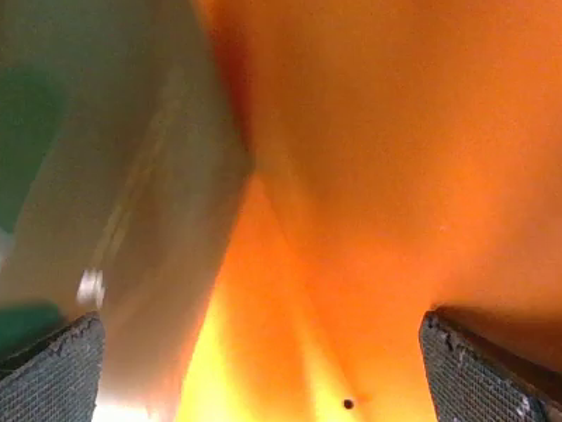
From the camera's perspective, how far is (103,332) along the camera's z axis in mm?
144

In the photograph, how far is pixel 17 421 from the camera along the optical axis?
0.309 feet

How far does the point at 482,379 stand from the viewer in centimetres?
10.7

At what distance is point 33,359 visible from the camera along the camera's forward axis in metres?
0.106

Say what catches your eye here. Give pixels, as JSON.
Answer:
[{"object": "dark green book", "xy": [33, 192]}]

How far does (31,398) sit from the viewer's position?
100mm
